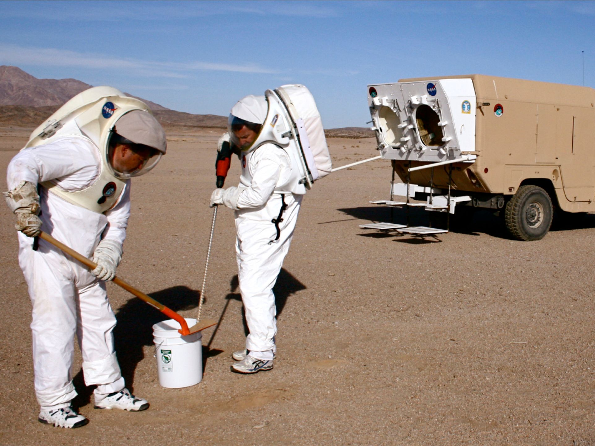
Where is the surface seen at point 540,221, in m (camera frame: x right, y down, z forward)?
(4.46, -0.02, 11.35)

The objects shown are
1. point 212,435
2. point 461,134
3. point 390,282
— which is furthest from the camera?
point 461,134

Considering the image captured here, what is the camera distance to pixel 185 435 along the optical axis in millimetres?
3941

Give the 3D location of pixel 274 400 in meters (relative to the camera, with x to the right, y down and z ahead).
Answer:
(-0.17, 1.29, 4.51)

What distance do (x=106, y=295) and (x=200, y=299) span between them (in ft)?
4.41

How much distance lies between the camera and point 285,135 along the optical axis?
495 centimetres

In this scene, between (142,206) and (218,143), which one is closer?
(218,143)

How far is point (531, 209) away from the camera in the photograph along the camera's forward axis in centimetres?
1119

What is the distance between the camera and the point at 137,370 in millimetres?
5044

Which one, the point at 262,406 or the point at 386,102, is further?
the point at 386,102

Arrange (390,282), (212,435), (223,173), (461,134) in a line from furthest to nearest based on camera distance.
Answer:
(461,134), (390,282), (223,173), (212,435)

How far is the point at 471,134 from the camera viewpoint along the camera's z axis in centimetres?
1025

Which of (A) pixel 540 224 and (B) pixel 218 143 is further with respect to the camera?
(A) pixel 540 224

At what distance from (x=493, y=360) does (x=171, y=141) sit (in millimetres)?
53912

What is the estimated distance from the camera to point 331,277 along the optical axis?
8176 mm

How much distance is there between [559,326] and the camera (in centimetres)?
631

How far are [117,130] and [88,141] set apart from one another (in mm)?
193

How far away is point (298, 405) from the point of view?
4422mm

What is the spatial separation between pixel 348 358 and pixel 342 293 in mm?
2148

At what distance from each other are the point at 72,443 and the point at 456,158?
8.09 m

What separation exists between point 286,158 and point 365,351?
189 cm

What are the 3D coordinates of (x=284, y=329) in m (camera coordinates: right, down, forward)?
(-0.13, 1.05, 6.13)

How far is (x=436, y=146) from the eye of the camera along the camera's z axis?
35.2 feet
